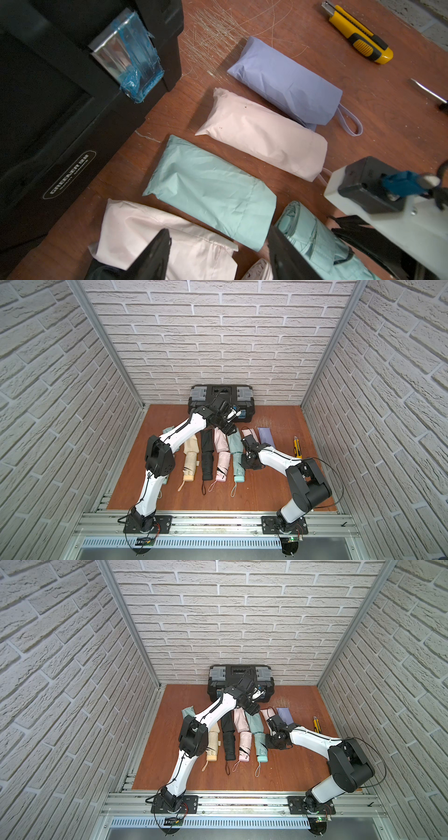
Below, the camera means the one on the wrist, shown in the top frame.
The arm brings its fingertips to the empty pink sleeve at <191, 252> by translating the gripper 3.5 centimeters to the left, 10.5 centimeters down and 5.1 centimeters forward.
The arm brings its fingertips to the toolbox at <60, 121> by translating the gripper 12.9 centimeters to the left, 4.7 centimeters up and 5.8 centimeters forward.
